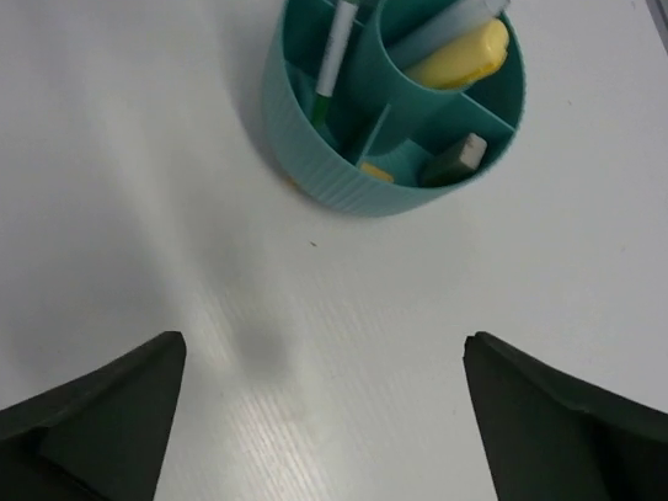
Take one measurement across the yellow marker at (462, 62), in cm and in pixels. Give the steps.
True size ~ 2.3 cm
Endpoints: (451, 42), (473, 82)
Apparent size = sqrt((473 - 451)**2 + (82 - 42)**2) = 46 px
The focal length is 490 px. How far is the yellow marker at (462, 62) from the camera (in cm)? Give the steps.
Distance = focal length * true size / apparent size = 490 * 2.3 / 46 = 24.5 cm
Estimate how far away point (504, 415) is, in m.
0.12
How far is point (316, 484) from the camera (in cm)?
31.5
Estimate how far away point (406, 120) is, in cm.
27.2
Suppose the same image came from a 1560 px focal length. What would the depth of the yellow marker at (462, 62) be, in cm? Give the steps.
Distance = focal length * true size / apparent size = 1560 * 2.3 / 46 = 78.0 cm
